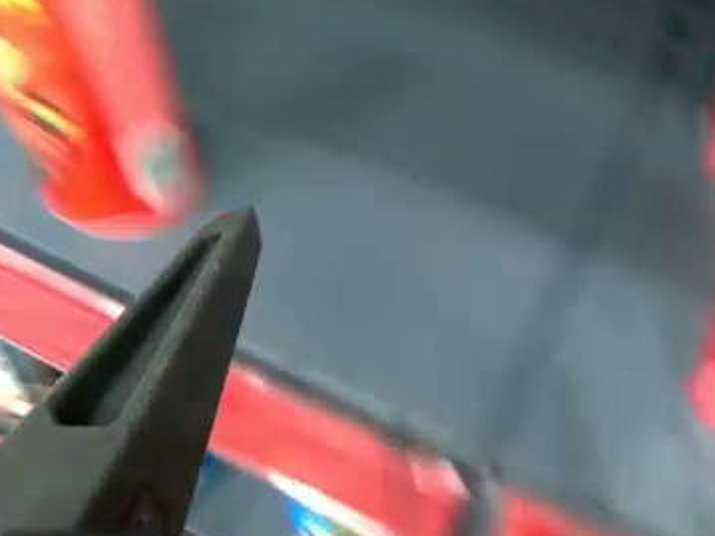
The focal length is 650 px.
Relative to the camera, the spot at [393, 367] sits at a depth of 27 centimeters.
The distance from the camera to the can at [52, 72] comes out to 27 centimeters.
In this image, the depth of the spot at [502, 30] is roughly 44 centimeters.
Of the two, the spot at [415, 507] and the spot at [164, 321], the one nearest the camera is the spot at [164, 321].
The spot at [48, 106] is at a depth of 28 centimeters.
Looking through the camera, the spot at [333, 305] is about 29 centimeters away.
From the lens, the spot at [552, 381] is about 26 centimeters away.
